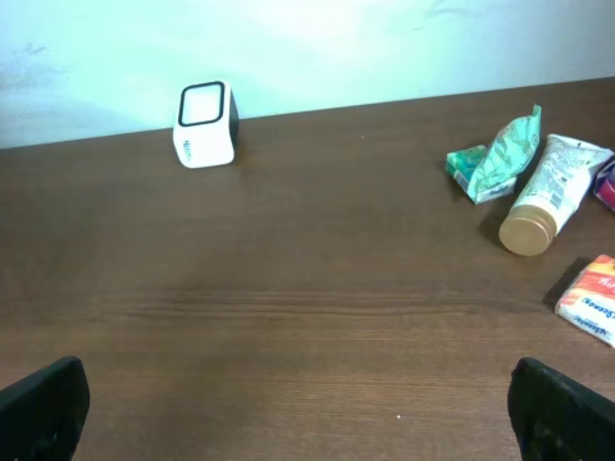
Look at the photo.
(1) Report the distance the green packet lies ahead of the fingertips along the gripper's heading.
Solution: 382 mm from the fingertips.
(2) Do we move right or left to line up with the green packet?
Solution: Right, judging by the image.
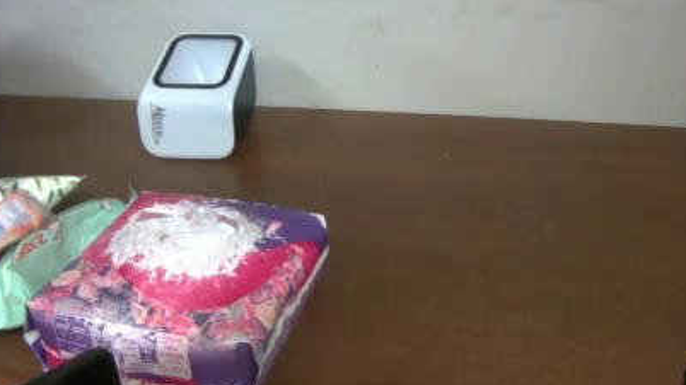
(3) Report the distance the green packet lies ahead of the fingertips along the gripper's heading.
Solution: 208 mm from the fingertips.
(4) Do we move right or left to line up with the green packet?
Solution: Left, judging by the image.
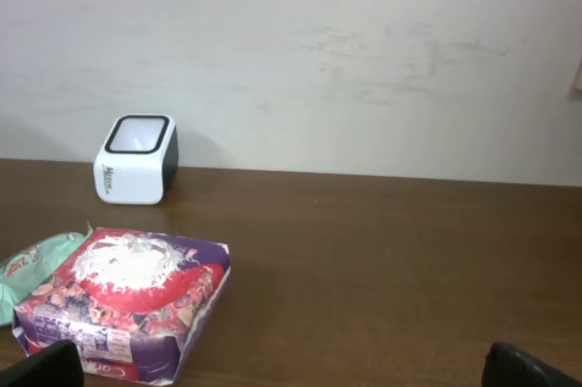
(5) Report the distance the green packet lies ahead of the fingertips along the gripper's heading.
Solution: 198 mm from the fingertips.
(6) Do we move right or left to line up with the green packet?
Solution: Left, judging by the image.
